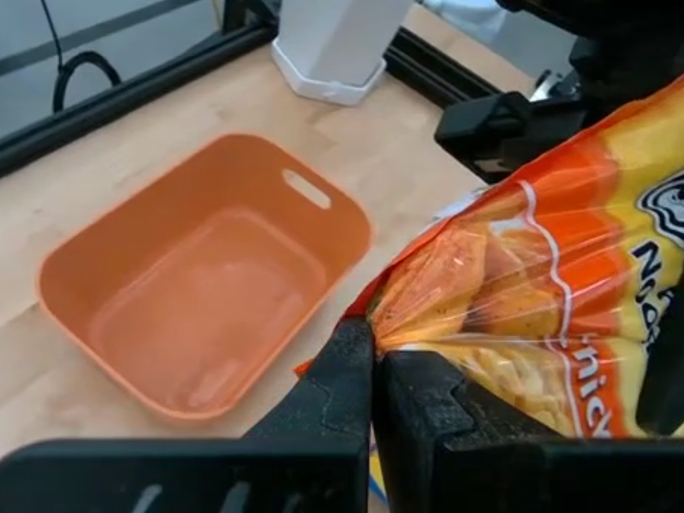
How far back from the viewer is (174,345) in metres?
0.349

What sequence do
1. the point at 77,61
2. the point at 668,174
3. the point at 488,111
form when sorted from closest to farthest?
the point at 668,174 → the point at 488,111 → the point at 77,61

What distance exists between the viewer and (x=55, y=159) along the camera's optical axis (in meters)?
0.411

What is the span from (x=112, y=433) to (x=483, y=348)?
28.8 centimetres

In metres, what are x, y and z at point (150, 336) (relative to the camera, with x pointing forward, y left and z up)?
(0.347, 0.138, -0.058)

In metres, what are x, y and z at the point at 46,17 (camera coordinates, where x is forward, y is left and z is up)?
(1.742, 1.082, 0.874)

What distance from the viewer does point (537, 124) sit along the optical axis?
0.567ft

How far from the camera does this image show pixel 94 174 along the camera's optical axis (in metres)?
0.415

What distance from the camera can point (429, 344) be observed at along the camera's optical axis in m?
0.100

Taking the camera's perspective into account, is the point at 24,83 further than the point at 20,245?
Yes

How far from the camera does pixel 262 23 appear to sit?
22.36 inches

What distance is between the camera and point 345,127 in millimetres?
534

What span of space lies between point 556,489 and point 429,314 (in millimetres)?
67

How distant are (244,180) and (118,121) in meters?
0.154

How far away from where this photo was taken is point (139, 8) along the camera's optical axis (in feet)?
6.262

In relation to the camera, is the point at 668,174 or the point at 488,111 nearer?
the point at 668,174

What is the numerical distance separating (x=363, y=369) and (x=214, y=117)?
1.512 ft

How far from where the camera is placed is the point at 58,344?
1.083 ft

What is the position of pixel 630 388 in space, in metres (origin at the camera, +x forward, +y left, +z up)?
(0.115, -0.067, -0.031)

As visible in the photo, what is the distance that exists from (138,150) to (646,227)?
0.425 metres

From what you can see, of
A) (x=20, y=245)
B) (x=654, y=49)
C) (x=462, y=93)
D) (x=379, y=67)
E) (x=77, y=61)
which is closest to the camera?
(x=654, y=49)

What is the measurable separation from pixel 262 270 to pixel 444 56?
403 mm
